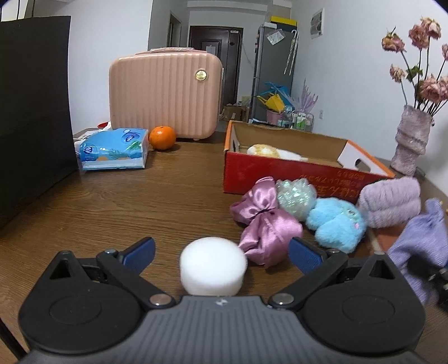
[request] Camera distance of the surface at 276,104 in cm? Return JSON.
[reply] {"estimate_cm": 242.9}
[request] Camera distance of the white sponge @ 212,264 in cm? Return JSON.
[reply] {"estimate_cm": 16.9}
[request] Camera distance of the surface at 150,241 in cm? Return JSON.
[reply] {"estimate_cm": 12.8}
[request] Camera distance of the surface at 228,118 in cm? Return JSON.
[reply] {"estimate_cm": 411.4}
